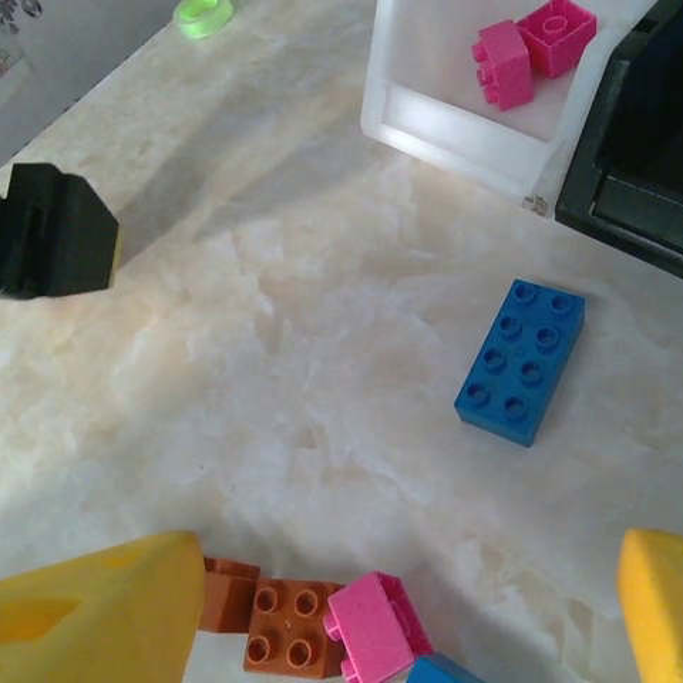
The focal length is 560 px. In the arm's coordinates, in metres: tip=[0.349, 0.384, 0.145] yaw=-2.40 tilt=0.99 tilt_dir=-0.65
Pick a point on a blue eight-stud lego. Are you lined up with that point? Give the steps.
Blue eight-stud lego: at (521, 362)
Going straight down, the gripper lands at: (506, 616)
Offset right in the picture ≈ 0.017 m
Offset up in the picture ≈ 0.091 m
Picture right, in the arm's axes = (cos(yaw), sin(yaw)) = (cos(-2.40), sin(-2.40)) = (-0.737, -0.675)
Picture up, in the arm's axes = (-sin(yaw), cos(yaw)) = (0.675, -0.737)
Move = offset right × picture right + offset up × picture up = 0.017 × (-0.737, -0.675) + 0.091 × (0.675, -0.737) = (0.049, -0.079) m
New position = tip + move = (0.349, 0.384) + (0.049, -0.079) = (0.398, 0.305) m
Length of the move = √(0.049² + (-0.079)²) = 0.093 m
Lined up (within 0.02 m)? 0.093 ≥ 0.02, so no
